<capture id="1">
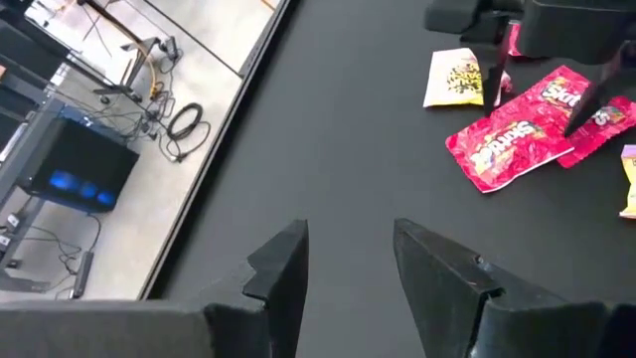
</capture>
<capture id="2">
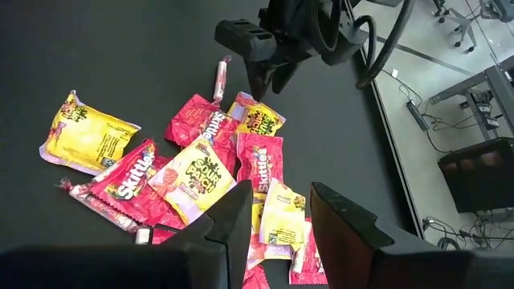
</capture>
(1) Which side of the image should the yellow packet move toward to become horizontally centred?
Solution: right
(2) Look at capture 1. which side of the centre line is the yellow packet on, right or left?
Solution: right
